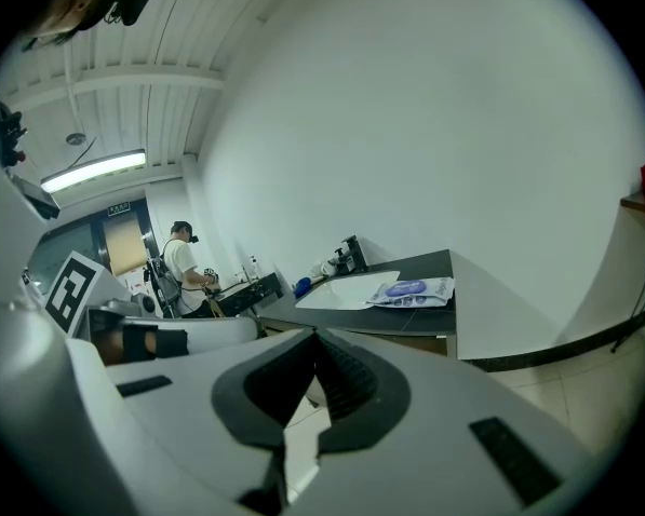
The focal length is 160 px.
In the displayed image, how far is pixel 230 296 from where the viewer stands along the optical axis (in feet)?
3.311

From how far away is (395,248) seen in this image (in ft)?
2.283

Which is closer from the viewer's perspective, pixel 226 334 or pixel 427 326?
pixel 226 334

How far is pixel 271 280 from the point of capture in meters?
1.259

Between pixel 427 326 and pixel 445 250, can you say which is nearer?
pixel 427 326

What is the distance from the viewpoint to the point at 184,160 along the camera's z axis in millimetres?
1626

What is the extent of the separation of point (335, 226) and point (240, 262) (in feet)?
4.437

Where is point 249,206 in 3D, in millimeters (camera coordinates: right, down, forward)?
(-621, -434, 1268)

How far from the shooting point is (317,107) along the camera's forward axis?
64.6cm

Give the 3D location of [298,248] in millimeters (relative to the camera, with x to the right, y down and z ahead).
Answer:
(-157, -60, 1065)

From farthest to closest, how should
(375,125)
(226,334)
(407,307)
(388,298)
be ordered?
(375,125)
(388,298)
(407,307)
(226,334)

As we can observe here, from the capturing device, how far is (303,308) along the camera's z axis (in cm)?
63.3

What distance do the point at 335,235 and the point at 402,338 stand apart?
643mm

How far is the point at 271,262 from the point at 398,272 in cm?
101.0

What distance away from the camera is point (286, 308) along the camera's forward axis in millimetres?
689

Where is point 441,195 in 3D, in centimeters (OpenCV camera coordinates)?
(44.4, -22.7, 51.2)

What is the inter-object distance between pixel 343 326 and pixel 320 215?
0.630 metres

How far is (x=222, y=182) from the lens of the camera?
1.467 metres

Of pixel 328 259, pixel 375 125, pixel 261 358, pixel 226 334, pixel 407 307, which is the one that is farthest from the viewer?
pixel 328 259

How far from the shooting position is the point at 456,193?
47.5cm

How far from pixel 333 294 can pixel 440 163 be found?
0.745 m

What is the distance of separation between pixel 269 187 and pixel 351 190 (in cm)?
62.7

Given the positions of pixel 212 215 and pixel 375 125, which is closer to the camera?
pixel 375 125
